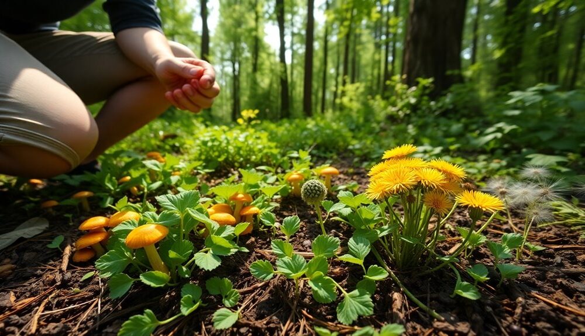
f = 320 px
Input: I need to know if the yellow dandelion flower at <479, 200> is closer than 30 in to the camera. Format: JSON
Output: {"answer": true}
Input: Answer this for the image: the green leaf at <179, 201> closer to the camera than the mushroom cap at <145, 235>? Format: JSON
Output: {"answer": false}
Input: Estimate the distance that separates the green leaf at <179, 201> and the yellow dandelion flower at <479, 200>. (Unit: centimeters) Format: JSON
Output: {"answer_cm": 30.0}
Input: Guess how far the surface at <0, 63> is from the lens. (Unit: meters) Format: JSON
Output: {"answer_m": 0.443}
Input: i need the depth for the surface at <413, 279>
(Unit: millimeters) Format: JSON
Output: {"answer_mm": 333}
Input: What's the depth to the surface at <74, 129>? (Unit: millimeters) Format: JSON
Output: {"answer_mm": 469}
